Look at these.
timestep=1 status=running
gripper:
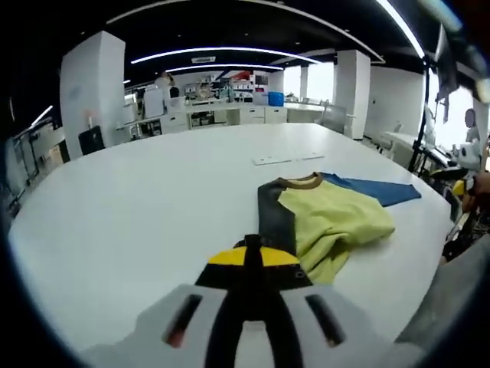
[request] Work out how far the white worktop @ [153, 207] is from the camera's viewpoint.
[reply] Somewhere near 326 millimetres.
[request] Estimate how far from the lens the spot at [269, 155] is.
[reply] I'd estimate 595 millimetres.
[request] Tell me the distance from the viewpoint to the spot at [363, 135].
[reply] About 3967 millimetres from the camera.
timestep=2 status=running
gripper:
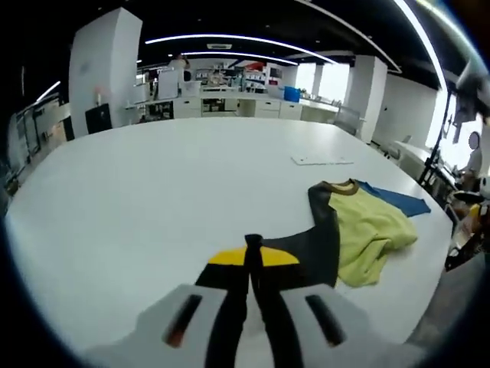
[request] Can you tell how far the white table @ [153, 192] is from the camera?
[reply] It's roughly 324 millimetres from the lens.
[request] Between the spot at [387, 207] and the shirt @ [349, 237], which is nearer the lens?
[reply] That would be the shirt @ [349, 237].
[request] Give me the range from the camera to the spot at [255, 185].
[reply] It's roughly 391 millimetres from the lens.
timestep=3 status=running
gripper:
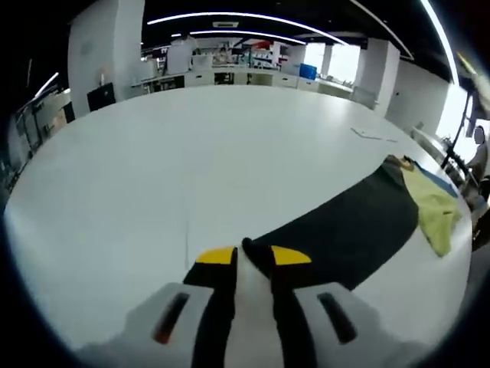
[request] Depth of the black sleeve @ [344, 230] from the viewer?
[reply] The camera is 151 millimetres from the black sleeve @ [344, 230].
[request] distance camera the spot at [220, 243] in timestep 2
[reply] Close to 246 millimetres.
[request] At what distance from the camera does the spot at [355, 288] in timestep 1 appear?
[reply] I'd estimate 168 millimetres.
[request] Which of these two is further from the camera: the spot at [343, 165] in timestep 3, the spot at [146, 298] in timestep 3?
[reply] That would be the spot at [343, 165] in timestep 3.
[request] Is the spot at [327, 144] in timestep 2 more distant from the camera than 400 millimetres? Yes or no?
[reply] Yes.
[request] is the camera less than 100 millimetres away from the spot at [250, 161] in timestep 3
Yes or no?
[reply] No.
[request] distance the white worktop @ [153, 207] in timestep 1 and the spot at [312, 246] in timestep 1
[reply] My estimate is 345 millimetres.
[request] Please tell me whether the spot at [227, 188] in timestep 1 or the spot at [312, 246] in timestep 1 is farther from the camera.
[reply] I think the spot at [227, 188] in timestep 1.
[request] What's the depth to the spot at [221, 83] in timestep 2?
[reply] 4984 millimetres from the camera.
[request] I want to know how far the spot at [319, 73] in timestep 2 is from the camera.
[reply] That's 4768 millimetres.
